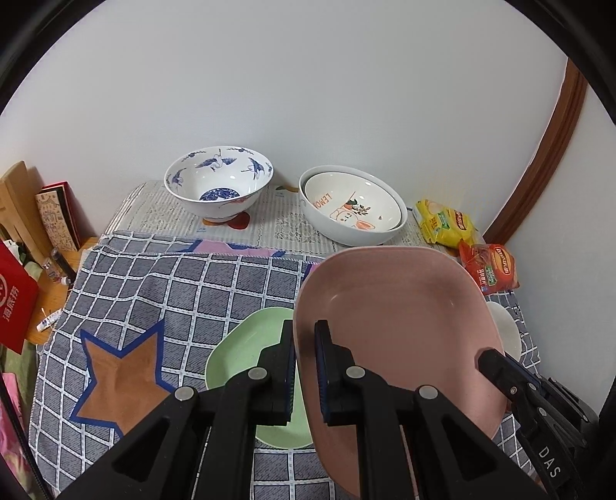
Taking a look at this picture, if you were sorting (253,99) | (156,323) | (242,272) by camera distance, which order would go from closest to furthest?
(156,323)
(242,272)
(253,99)

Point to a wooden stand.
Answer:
(19, 200)

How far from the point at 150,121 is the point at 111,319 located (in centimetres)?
37.9

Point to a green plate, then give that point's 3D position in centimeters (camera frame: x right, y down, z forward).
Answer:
(246, 346), at (-6.5, 8.9, 25.1)

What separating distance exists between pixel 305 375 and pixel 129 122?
1.787 feet

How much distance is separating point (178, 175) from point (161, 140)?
128 mm

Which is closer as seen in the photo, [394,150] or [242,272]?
[242,272]

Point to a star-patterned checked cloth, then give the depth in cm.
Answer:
[153,292], 25.9 cm

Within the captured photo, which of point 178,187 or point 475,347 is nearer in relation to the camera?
point 475,347

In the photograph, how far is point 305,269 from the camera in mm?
334

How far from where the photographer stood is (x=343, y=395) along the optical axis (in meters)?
0.071

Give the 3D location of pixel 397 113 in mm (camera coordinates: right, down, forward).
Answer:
(179, -296, 357)

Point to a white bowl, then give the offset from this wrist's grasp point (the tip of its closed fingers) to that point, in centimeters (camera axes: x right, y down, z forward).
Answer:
(354, 209), offset (9.9, -14.8, 31.6)

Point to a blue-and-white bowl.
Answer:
(219, 180)

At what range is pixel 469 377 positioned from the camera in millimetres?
121

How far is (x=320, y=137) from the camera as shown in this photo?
40.4 cm

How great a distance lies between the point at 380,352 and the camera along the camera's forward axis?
132mm

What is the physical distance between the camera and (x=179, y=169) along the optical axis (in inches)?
13.65

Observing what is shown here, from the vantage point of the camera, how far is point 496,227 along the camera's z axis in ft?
1.809

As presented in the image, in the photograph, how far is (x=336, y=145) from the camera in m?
0.416

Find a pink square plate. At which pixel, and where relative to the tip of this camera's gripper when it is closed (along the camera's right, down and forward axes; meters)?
(396, 327), offset (0.060, 0.004, 0.012)

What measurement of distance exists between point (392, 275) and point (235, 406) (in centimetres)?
12.7

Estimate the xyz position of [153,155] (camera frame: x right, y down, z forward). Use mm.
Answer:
(-320, -239, 388)
